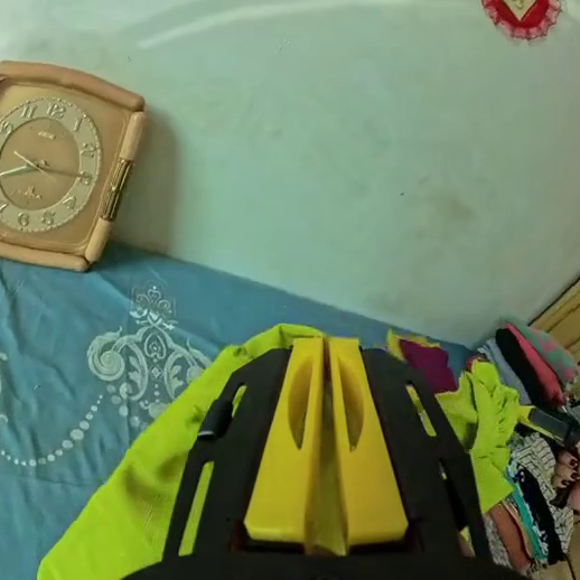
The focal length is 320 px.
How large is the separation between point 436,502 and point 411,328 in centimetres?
136.3

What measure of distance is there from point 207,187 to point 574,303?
194.0 cm

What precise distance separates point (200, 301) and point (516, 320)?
1381 mm

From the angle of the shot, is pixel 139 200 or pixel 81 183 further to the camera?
pixel 139 200

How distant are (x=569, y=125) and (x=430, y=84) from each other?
61.7 cm

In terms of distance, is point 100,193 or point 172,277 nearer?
point 100,193

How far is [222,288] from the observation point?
83.2cm

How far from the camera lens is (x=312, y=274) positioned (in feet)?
3.26

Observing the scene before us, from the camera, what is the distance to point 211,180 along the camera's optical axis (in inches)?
28.73

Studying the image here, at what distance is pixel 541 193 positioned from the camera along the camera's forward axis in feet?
3.09

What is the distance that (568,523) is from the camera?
19.82 inches

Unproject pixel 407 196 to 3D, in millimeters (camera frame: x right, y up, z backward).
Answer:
(333, 283, -872)

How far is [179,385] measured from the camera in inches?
21.78

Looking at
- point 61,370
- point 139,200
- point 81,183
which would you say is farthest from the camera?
point 139,200

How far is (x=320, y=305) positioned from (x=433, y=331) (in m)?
0.69

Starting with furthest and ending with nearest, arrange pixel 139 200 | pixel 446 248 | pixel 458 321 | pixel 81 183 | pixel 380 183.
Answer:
pixel 458 321
pixel 446 248
pixel 380 183
pixel 139 200
pixel 81 183

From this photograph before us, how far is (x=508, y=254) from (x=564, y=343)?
78.9 centimetres

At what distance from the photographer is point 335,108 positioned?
67.7cm

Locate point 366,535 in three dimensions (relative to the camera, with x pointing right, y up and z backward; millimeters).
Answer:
(15, -51, -51)

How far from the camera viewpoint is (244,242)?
861 mm

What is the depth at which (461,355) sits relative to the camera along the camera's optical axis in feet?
4.74

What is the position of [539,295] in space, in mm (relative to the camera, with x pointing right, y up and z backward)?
(1377, 32, -1417)

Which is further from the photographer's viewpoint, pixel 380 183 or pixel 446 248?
pixel 446 248
